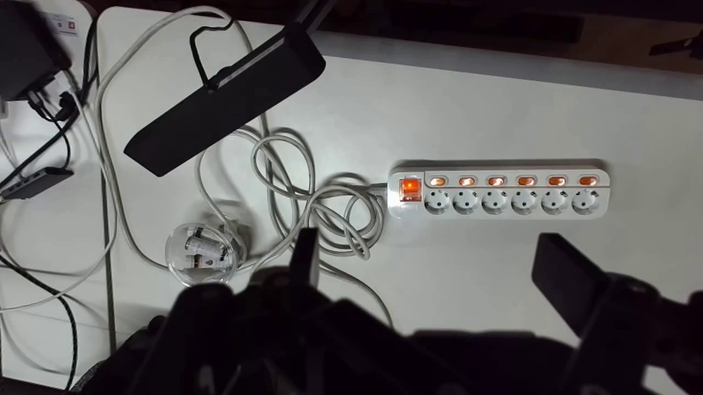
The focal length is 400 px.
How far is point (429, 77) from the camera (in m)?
0.591
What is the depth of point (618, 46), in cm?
135.3
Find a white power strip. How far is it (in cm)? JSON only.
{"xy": [545, 192], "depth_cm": 58.7}
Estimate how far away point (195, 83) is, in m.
0.628
